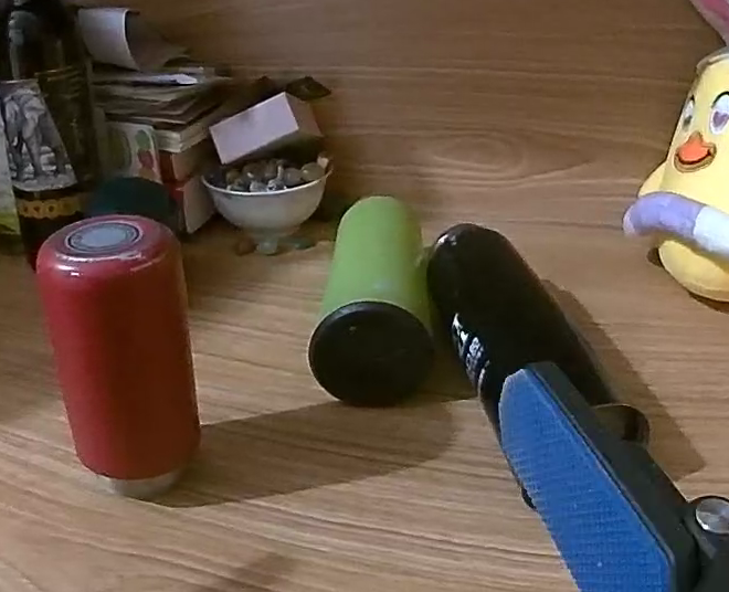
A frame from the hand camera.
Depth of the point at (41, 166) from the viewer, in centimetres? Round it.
The point at (41, 166) has a depth from the camera of 46 centimetres.
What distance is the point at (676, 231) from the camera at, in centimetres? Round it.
The estimated depth of the point at (676, 231) from the camera is 42 centimetres.
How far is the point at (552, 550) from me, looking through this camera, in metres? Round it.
The camera is separated from the point at (552, 550) by 0.29 metres.
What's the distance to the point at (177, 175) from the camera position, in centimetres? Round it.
The z-distance from the camera to the point at (177, 175) is 54 centimetres.
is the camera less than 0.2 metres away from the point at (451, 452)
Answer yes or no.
No.
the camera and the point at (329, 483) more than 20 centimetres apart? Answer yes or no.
Yes.
